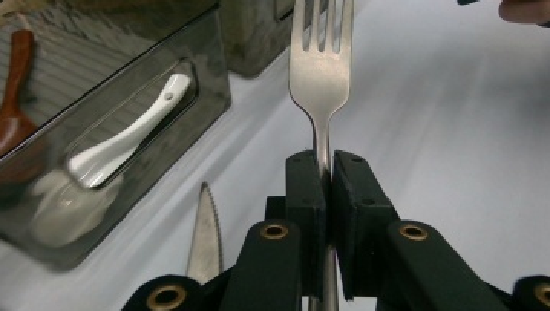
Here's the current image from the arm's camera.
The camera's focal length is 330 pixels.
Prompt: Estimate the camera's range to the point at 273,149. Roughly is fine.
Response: 22 cm

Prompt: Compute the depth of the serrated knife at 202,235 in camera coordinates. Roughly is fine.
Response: 18 cm

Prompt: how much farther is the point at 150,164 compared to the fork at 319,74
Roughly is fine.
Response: 7 cm

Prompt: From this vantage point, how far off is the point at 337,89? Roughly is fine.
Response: 12 cm

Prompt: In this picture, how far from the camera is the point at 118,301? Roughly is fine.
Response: 17 cm

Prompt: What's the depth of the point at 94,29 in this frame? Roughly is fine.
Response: 28 cm

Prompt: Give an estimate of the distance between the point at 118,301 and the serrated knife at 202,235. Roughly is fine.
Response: 5 cm

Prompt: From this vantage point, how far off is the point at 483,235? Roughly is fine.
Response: 18 cm

